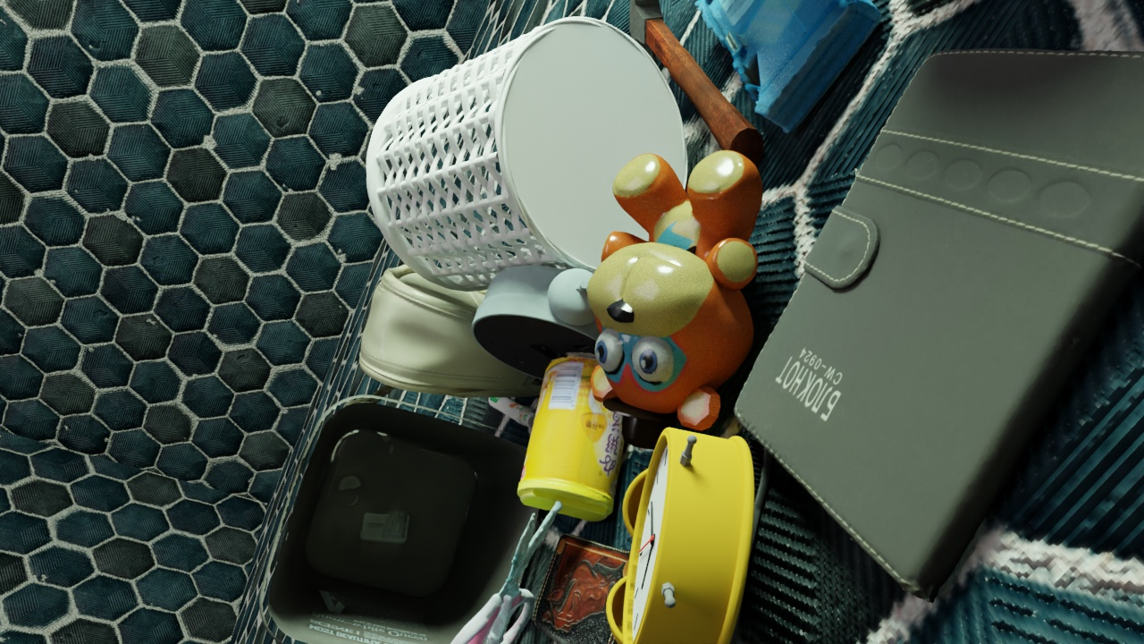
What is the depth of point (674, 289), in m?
0.440
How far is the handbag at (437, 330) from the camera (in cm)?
77.3
